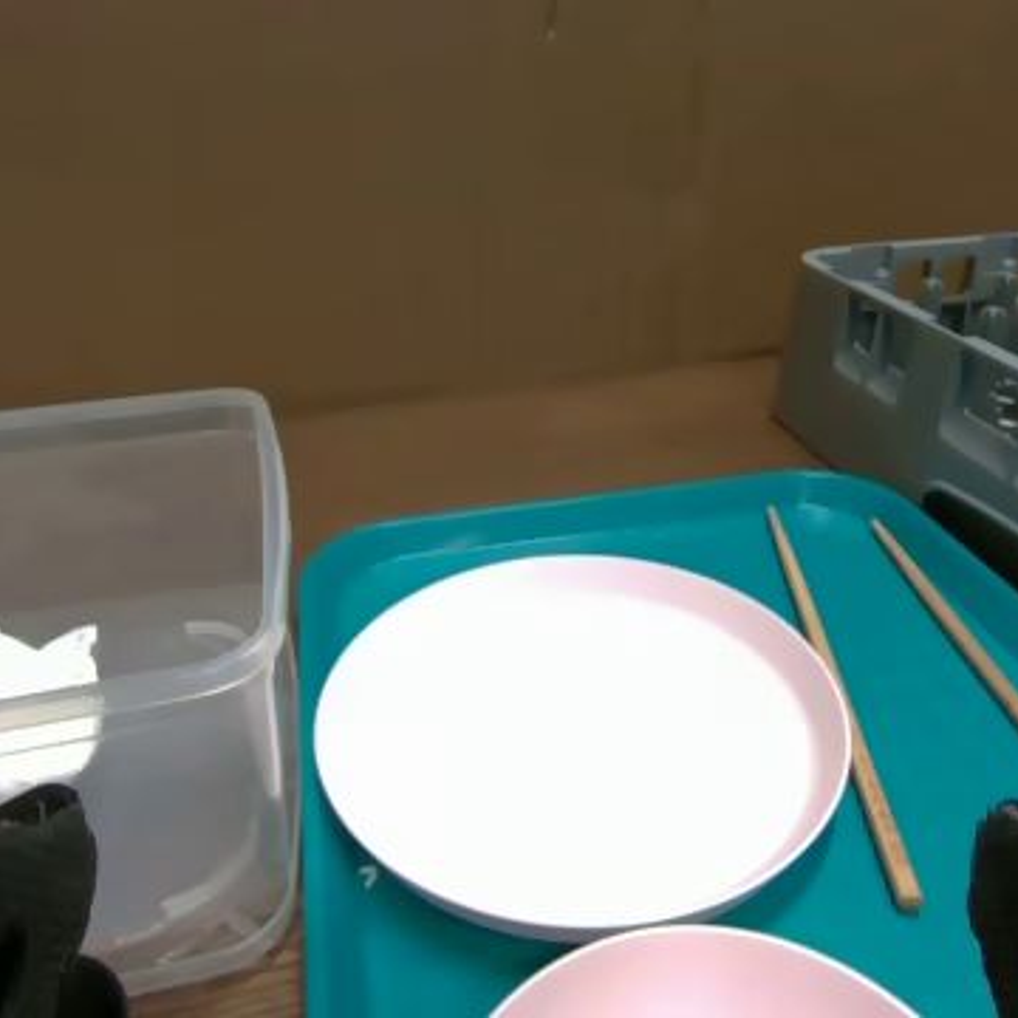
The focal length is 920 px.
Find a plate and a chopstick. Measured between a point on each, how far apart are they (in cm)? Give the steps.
Plate: at (581, 719), depth ≈ 34.4 cm
Chopstick: at (909, 894), depth ≈ 27.7 cm
Offset across the image ≈ 10.4 cm
Depth offset = 34.4 - 27.7 = 6.7 cm
Distance = √(offset across the image² + depth offset²) = √(10.4² + 6.7²) = 12.4 cm
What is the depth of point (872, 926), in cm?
27.2
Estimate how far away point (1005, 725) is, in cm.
34.4
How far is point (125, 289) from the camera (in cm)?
54.1
